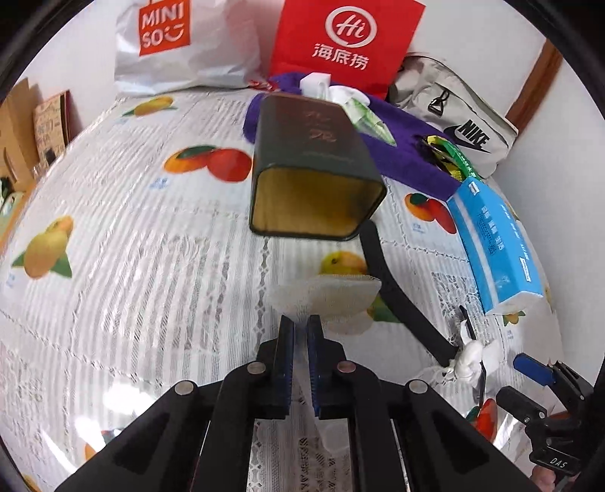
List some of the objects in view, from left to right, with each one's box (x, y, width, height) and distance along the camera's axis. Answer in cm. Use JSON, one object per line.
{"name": "purple cloth", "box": [243, 72, 217, 129], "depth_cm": 22.9}
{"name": "dark green tin box", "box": [250, 94, 136, 146], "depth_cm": 11.9}
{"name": "black strap", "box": [360, 220, 98, 147], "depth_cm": 15.9}
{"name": "green snack packet", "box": [426, 135, 55, 47], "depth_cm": 29.6}

